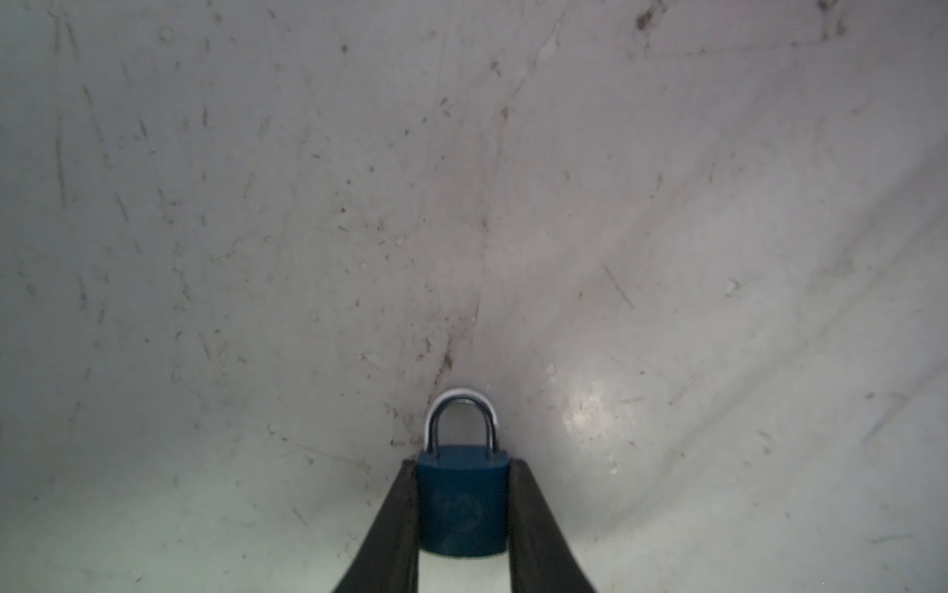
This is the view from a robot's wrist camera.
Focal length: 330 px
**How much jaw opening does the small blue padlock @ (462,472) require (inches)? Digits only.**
0.9

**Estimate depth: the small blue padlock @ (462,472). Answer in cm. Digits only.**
8.3

